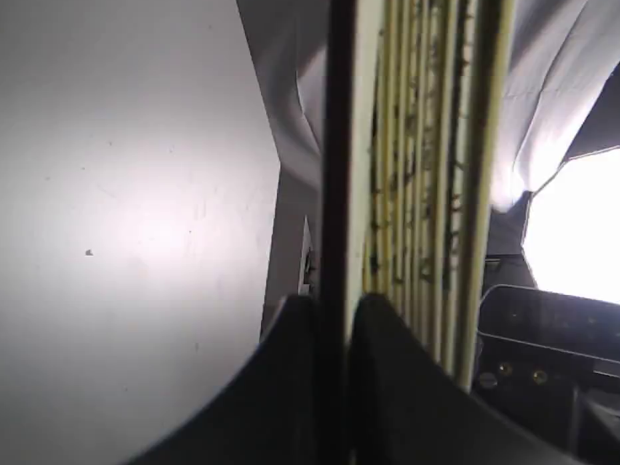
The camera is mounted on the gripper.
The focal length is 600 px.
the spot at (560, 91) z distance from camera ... 2.021 metres
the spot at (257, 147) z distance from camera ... 0.681 metres
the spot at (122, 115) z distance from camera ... 0.323 metres
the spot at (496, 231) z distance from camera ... 2.977 metres
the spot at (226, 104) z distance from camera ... 0.537 metres
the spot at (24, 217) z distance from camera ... 0.238 metres
